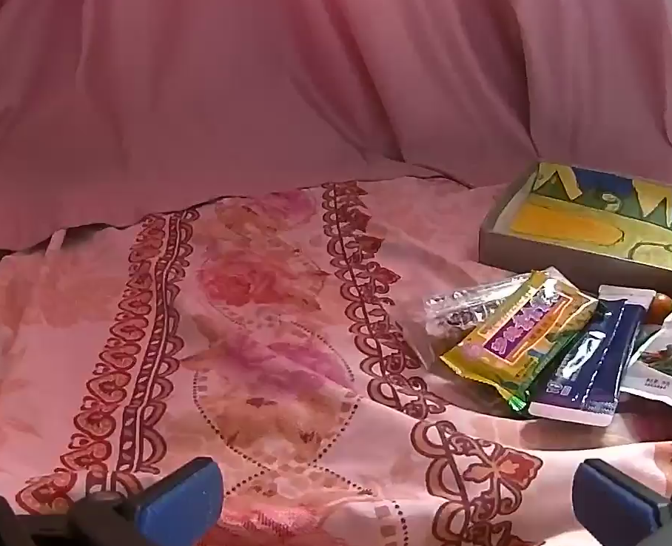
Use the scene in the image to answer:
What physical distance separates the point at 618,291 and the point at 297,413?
10.28 inches

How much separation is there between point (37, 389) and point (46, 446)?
0.052 metres

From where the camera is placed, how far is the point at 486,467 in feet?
0.718

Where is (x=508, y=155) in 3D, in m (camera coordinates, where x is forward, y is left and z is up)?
(0.755, -0.243, 0.173)

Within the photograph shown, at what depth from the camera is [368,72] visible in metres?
0.672

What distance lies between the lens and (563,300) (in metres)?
0.337

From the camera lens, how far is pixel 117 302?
40.8 cm

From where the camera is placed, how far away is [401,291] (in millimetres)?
420

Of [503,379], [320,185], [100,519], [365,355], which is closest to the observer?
[100,519]

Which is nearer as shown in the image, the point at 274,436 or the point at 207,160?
the point at 274,436

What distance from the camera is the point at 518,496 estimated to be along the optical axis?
20.9 cm

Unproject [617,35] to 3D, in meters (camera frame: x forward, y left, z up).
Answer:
(0.689, -0.404, 0.367)

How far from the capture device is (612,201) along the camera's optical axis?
0.580 m

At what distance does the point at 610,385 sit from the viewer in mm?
271

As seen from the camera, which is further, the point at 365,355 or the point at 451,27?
the point at 451,27

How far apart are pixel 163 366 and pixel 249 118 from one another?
43.1cm

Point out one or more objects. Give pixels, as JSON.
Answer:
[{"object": "shallow box", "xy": [617, 254]}, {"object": "bed", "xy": [262, 335]}, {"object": "clear wrapper", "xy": [469, 302]}]

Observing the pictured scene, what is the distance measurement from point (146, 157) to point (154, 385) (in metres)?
0.396
